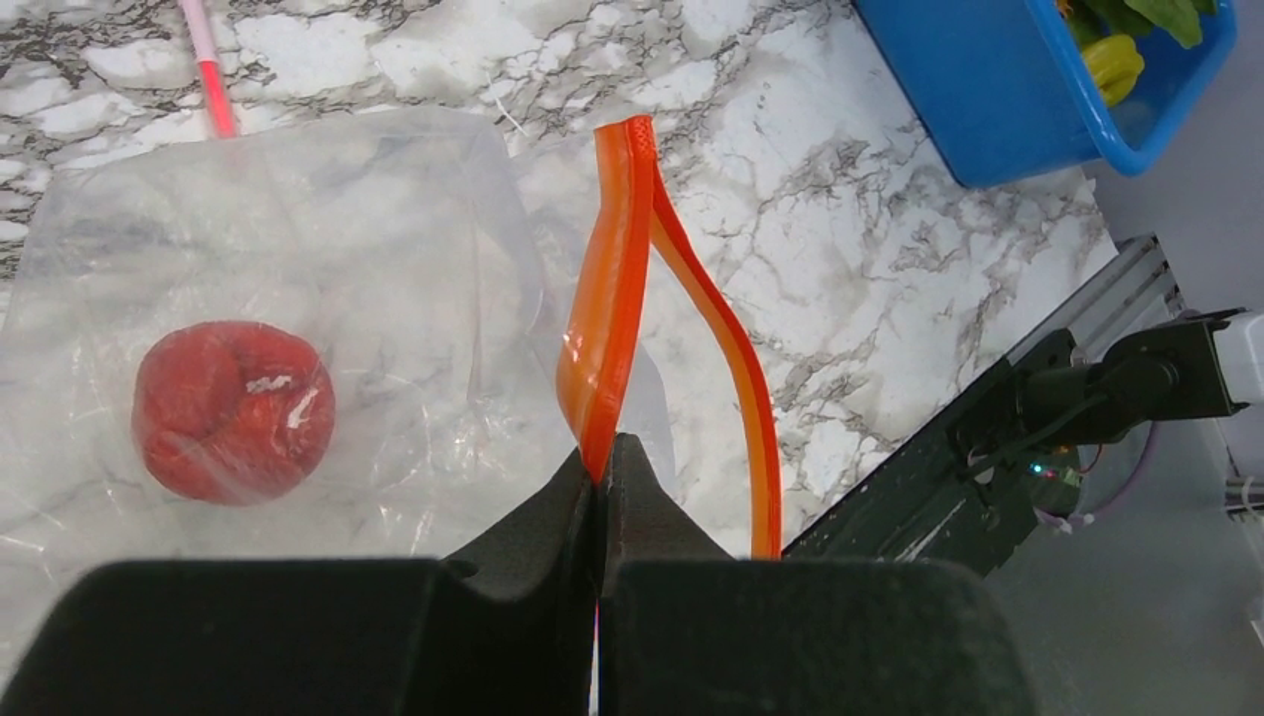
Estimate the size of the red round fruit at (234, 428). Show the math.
Physical size ~ 7.5 cm
Endpoints: (234, 321), (234, 504)
Apparent size = 504 - 321 = 183 px
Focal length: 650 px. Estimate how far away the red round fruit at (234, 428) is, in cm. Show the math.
Depth = focal length * physical size / apparent size = 650 * 7.5 / 183 = 26.6 cm
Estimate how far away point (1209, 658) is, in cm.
62.0
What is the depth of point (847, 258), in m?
0.465
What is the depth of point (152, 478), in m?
0.257
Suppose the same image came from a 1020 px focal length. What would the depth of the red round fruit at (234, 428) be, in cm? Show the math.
Depth = focal length * physical size / apparent size = 1020 * 7.5 / 183 = 41.8 cm
